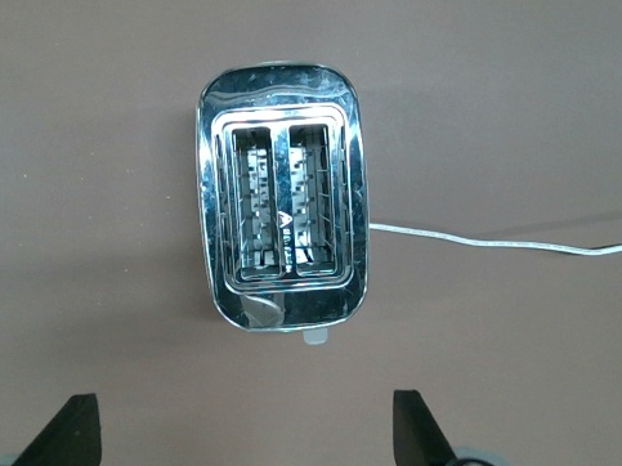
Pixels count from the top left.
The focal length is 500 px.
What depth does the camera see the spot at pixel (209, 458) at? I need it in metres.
about 0.668 m

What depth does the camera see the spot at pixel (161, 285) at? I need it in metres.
about 0.633 m

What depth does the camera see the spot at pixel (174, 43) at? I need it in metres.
about 0.597 m

